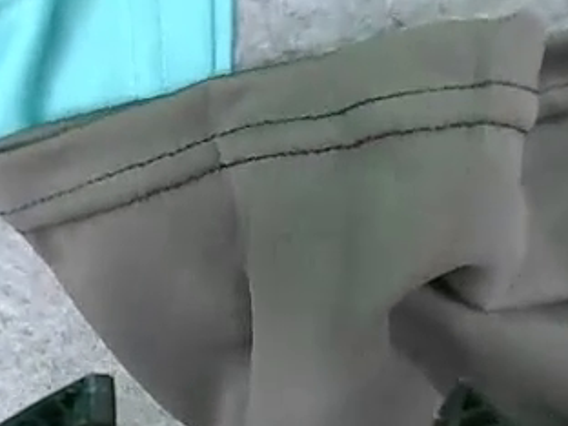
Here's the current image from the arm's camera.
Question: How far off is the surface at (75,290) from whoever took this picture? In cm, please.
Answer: 18.9

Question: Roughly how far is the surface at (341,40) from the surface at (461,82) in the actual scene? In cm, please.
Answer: 2.5

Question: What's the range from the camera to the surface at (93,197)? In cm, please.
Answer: 17.7

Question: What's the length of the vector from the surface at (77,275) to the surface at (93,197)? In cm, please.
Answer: 2.1

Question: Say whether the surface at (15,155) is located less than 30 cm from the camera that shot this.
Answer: Yes.

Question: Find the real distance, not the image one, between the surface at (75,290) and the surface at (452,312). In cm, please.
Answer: 8.3

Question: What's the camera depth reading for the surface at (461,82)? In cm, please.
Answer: 17.5

